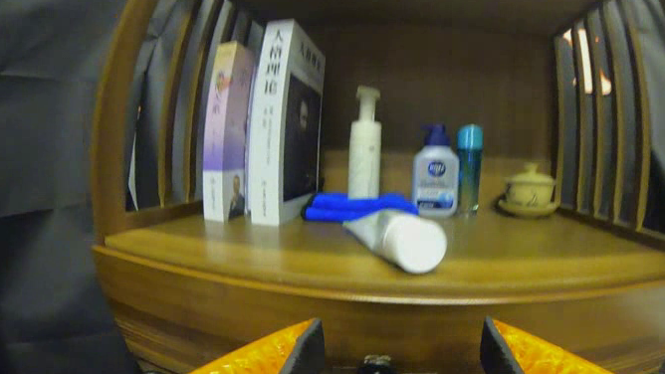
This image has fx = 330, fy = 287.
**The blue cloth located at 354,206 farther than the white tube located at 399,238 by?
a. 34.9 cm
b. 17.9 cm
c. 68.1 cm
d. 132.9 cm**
b

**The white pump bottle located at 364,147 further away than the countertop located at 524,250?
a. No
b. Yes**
b

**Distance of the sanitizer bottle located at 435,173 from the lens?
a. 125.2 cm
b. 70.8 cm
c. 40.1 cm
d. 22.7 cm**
c

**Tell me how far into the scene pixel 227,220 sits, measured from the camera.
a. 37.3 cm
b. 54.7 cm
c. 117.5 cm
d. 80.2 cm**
a

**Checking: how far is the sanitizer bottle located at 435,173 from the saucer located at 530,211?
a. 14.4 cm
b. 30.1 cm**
a

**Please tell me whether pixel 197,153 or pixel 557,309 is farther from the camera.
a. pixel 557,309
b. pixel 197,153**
b

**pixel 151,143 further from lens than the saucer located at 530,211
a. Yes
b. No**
a

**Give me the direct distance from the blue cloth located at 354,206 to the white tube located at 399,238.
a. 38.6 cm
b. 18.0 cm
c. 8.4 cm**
b

